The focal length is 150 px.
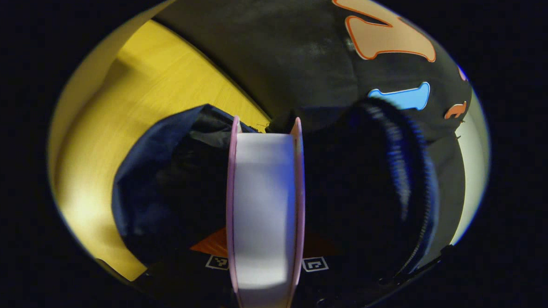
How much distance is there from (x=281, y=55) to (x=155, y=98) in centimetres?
25.5

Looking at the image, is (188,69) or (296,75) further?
(296,75)

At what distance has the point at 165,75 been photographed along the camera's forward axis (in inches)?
6.08

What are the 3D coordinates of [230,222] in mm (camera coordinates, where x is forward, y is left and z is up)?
(58, 19, -35)

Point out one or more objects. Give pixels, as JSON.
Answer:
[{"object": "book", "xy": [263, 211]}, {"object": "dark blue schoolbag", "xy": [156, 183]}, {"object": "yellow wooden table", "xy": [124, 109]}]

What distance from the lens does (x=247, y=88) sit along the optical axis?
0.35 m

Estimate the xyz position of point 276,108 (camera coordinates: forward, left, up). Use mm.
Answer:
(415, -9, 150)

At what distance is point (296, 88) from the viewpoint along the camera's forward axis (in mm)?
336

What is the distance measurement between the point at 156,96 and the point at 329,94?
1.210 ft

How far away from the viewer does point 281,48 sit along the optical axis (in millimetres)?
229

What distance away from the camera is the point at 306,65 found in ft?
0.87

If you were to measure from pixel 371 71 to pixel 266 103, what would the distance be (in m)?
0.30

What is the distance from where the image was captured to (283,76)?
0.999 ft

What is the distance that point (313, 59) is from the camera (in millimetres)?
247

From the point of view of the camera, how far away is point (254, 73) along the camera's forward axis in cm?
29.8

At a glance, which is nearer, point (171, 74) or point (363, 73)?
point (171, 74)

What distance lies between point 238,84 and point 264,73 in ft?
0.26
